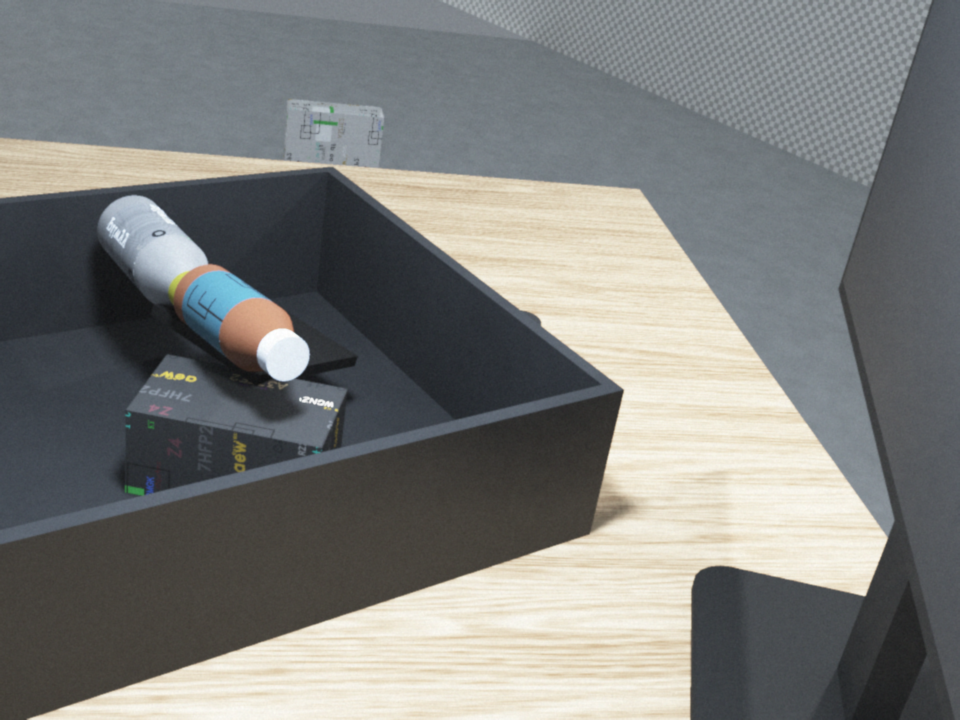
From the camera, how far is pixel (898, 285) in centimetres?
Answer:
76.3 cm
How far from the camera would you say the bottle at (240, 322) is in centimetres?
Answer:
77.6 cm
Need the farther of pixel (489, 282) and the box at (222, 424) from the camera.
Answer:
pixel (489, 282)
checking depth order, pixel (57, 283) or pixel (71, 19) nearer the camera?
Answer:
pixel (57, 283)
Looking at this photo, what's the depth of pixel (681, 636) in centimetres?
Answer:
77.7 cm
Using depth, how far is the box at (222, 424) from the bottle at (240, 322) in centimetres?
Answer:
6.7 cm
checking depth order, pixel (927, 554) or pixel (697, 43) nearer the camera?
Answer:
pixel (927, 554)
